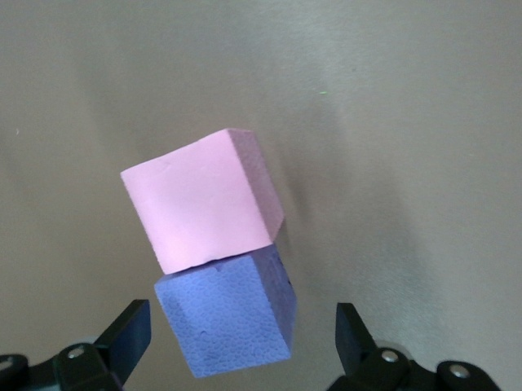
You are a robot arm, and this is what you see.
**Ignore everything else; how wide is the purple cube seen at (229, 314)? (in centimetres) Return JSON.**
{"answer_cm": 8.2}

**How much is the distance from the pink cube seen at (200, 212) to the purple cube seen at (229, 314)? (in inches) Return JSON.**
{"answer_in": 2.2}

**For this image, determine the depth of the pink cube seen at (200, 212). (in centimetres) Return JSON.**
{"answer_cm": 15.7}

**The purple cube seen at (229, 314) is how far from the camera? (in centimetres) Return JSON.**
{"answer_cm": 16.6}

